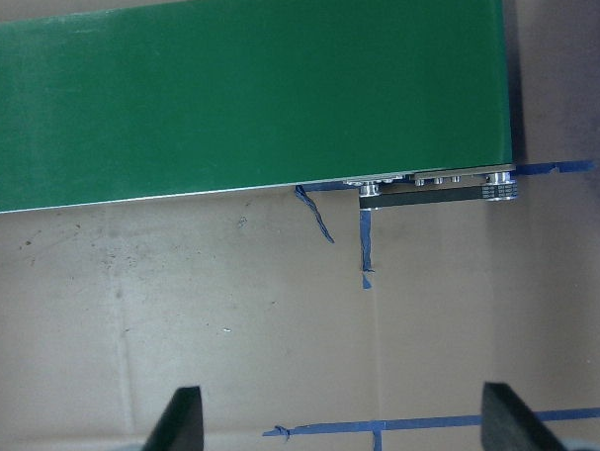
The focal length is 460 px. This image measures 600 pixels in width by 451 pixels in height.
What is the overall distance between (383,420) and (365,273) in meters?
0.148

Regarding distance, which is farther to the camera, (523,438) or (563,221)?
(563,221)

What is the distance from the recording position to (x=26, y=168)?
378 millimetres

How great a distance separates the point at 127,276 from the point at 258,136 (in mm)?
202

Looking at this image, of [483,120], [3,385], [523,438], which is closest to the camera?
[523,438]

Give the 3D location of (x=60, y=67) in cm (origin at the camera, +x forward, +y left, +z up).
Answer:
(37.1, 19.2, 12.7)

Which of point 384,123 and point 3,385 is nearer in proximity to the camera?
point 384,123

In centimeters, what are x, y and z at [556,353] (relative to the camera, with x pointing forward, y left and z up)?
(43.7, -24.6, -12.3)

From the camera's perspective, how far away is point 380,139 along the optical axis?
36.1 cm

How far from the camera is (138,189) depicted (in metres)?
0.371

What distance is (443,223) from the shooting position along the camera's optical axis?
433mm

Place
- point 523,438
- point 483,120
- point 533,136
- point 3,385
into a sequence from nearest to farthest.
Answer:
point 523,438 < point 483,120 < point 533,136 < point 3,385

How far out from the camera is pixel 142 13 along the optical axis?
1.192ft

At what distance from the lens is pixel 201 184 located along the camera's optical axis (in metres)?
0.368

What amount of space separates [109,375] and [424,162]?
1.198 feet

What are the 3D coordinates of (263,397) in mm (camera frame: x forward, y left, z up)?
(455, 36, -170)

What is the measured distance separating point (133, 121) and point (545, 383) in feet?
1.459

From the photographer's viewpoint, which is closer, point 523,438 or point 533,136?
point 523,438

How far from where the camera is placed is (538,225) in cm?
42.9

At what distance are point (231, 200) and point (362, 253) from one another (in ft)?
0.443

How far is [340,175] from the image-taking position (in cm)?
36.2

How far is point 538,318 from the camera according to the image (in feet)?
1.429

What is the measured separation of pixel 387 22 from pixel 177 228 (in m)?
0.262
